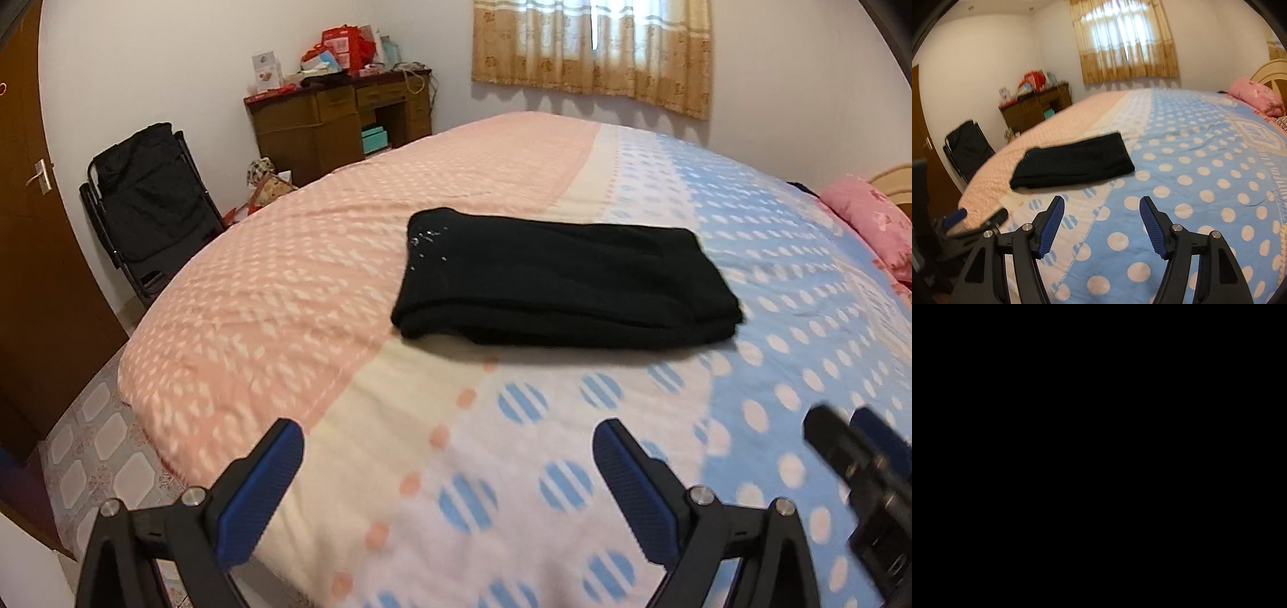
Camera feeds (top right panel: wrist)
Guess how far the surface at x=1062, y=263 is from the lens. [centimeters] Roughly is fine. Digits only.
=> 16
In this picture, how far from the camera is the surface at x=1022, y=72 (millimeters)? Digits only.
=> 1915
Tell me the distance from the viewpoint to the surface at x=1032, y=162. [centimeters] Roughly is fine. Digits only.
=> 30
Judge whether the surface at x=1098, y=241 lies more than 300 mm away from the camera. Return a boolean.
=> false
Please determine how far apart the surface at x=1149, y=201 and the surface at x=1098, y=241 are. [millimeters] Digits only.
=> 128
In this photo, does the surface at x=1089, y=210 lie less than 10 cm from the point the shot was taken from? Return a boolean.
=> false
